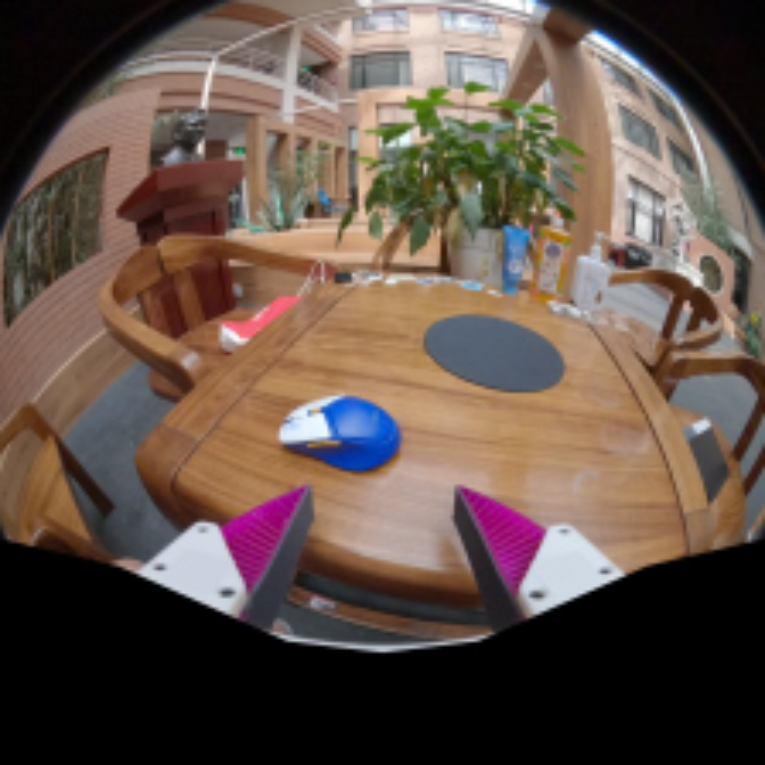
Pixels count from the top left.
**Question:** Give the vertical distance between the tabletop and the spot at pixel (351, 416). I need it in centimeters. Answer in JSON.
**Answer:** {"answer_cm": 3.5}

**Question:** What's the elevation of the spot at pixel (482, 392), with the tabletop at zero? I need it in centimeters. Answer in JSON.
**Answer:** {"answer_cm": 0.0}

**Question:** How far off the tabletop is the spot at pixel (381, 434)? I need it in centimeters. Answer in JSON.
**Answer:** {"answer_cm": 2.6}

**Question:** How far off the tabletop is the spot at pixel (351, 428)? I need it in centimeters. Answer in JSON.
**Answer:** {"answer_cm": 3.2}

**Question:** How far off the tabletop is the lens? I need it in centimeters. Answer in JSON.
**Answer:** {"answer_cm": 20.7}

